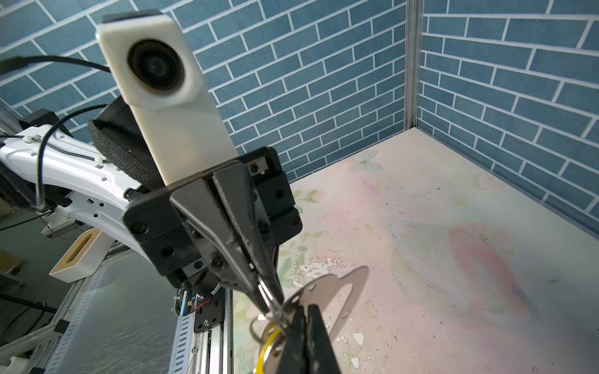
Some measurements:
From this vantage point, how far off is point (523, 259)?
about 15.4 inches
Please report the distance between the lens and point (159, 331).
about 20.1 inches
Depth reading at point (472, 205)?
about 19.3 inches
Is point (153, 347) farther from the camera than point (552, 63), or is it the other way around?
point (153, 347)
Report the depth value at point (525, 31).
about 15.2 inches
